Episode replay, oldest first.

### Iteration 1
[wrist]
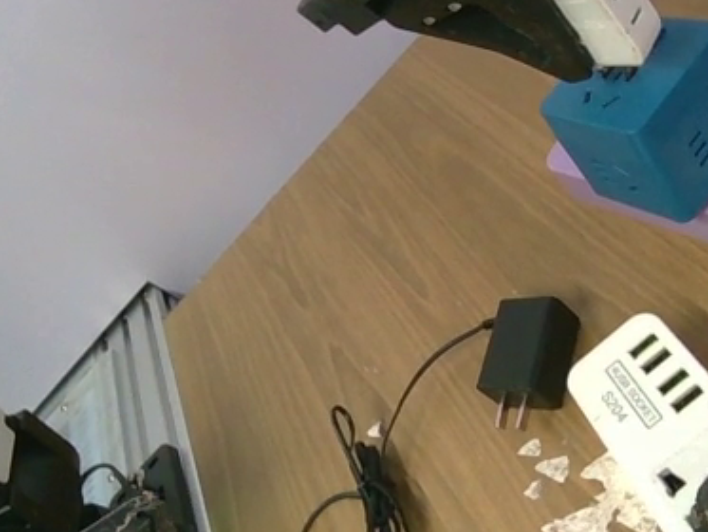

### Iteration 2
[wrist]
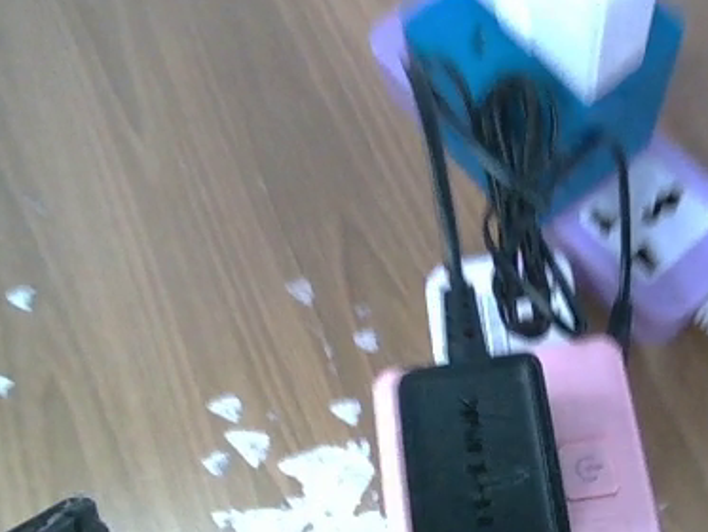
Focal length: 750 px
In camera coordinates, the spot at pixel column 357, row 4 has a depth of 0.335 meters.
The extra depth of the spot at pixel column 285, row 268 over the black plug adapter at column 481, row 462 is 0.180 meters.
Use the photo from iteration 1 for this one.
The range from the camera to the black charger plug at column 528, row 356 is 0.336 meters.
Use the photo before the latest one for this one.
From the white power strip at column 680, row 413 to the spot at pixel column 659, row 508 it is 0.036 meters.
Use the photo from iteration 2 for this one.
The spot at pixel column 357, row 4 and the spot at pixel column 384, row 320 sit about 0.148 meters from each other.
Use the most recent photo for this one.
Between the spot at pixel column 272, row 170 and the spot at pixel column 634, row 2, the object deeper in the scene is the spot at pixel column 272, row 170.
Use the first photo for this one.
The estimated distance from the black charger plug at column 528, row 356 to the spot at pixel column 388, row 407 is 0.114 meters.
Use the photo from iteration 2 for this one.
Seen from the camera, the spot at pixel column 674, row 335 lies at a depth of 0.243 meters.
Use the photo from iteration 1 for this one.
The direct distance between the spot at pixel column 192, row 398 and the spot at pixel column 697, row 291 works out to 0.389 meters.
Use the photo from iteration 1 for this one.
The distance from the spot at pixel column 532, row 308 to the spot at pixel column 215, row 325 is 0.330 meters.
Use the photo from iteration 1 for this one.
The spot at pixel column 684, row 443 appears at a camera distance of 0.259 meters.
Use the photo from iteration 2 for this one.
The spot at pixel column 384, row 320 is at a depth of 0.280 meters.
